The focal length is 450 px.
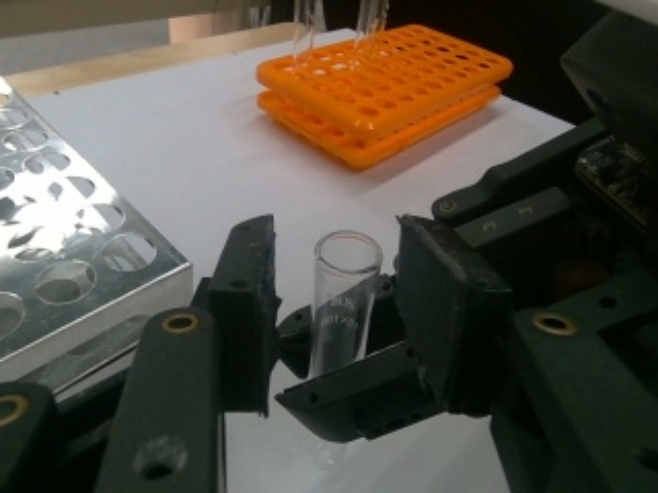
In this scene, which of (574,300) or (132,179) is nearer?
(574,300)

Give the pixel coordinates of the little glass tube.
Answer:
(344, 298)

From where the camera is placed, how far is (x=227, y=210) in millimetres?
297

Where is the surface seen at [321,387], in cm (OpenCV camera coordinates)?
(-0.2, 3.6, 11.4)

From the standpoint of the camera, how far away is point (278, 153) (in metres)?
0.357

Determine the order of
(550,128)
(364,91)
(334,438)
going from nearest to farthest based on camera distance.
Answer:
1. (334,438)
2. (364,91)
3. (550,128)

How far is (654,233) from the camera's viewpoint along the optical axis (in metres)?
0.109

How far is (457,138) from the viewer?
16.71 inches

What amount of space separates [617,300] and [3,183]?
0.211 metres

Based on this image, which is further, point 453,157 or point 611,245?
point 453,157

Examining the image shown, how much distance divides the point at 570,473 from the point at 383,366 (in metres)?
0.060

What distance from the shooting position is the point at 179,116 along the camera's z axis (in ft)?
1.232

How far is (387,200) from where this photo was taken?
13.18 inches

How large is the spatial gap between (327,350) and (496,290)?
6.0 cm

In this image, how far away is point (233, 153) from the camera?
34.7cm

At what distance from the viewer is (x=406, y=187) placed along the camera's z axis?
35.1 centimetres

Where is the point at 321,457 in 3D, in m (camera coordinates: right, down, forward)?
(-0.003, 0.089, 0.189)

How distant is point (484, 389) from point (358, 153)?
0.902 feet
